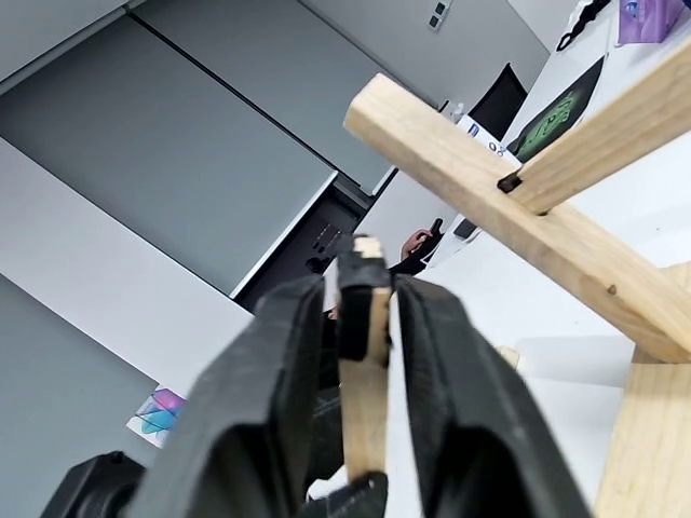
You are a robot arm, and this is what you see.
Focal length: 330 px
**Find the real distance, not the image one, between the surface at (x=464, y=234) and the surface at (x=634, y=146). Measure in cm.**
53.3 cm

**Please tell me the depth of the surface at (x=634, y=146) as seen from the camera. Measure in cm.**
12.4 cm

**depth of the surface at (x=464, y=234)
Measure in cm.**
64.3 cm

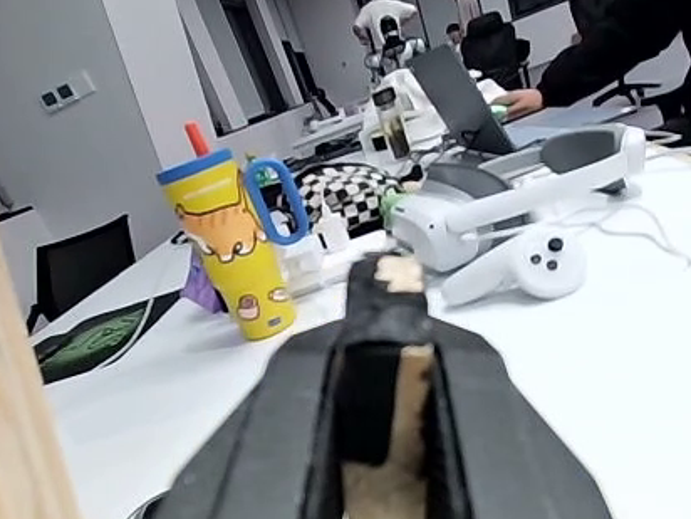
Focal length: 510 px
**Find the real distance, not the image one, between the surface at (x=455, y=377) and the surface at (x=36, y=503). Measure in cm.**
16.8 cm

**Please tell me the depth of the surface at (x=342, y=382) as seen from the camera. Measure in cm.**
6.6 cm

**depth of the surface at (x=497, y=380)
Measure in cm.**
7.1 cm

